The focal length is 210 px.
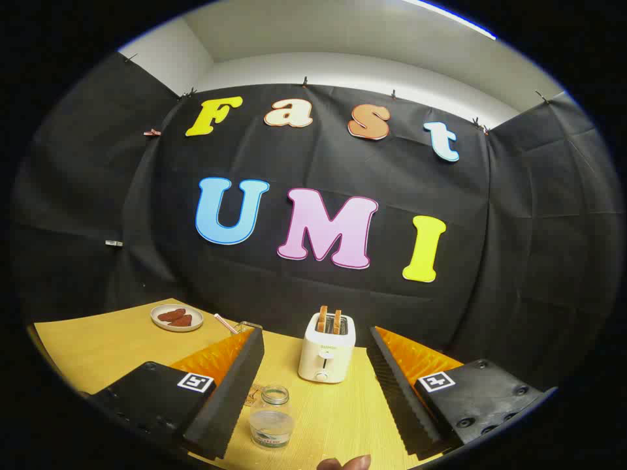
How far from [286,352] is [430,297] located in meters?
0.587

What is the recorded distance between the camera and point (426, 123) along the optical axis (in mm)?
792

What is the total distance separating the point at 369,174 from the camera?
785 millimetres

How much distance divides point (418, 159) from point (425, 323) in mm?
785

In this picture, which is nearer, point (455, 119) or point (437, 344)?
point (437, 344)

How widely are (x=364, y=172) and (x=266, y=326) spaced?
795mm

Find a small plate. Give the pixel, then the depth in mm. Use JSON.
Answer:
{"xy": [177, 318], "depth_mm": 604}

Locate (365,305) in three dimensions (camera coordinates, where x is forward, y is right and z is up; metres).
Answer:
(0.731, 0.190, -0.298)

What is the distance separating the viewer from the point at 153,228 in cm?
86.8

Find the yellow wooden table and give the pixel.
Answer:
(91, 345)

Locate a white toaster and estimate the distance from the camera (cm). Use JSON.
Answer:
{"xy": [325, 356], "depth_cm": 40.4}

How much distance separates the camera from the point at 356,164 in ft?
2.602

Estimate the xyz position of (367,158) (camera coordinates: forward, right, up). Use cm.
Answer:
(79.3, 21.4, 35.3)

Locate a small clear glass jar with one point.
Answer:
[271,418]

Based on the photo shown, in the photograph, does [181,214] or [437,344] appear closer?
[437,344]

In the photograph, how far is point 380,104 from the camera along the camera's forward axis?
2.686 ft

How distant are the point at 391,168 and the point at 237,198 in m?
0.636

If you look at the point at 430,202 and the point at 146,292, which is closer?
the point at 430,202

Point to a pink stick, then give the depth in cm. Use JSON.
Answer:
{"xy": [225, 324], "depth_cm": 48.2}

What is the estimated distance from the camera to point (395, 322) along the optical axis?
28.37 inches

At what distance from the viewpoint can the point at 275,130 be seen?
2.766 feet

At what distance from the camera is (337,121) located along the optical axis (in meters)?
0.822
